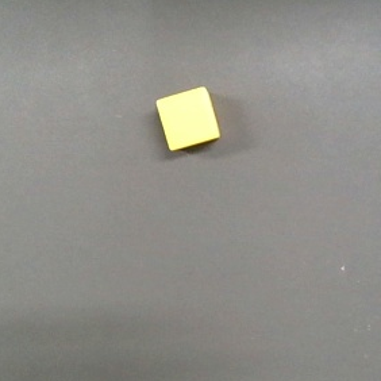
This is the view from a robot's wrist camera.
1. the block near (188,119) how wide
54 millimeters.
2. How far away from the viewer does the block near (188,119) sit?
501 millimeters.
